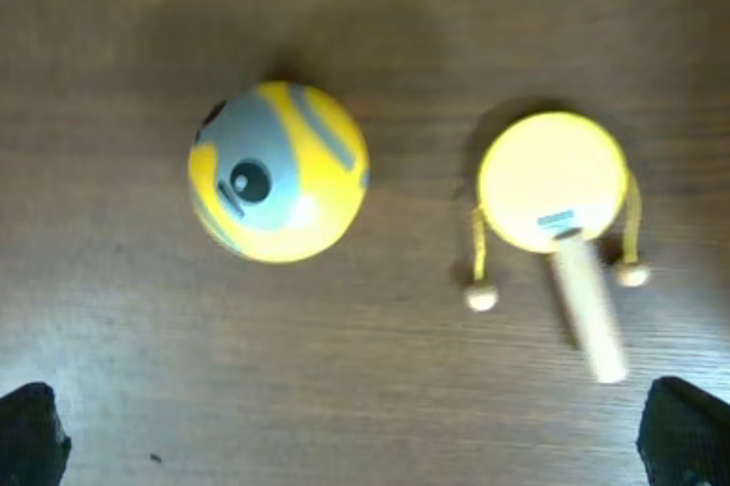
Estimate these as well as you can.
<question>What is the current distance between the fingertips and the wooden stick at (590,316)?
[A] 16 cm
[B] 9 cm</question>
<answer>[A]</answer>
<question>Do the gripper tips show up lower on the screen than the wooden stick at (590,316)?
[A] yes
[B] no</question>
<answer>[A]</answer>
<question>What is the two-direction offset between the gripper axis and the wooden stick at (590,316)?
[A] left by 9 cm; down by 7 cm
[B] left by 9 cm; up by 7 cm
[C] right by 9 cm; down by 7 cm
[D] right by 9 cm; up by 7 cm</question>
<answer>[C]</answer>
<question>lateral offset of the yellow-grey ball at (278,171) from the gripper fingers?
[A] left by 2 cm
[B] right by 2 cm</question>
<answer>[A]</answer>
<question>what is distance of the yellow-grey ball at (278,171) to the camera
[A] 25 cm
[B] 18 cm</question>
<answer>[B]</answer>
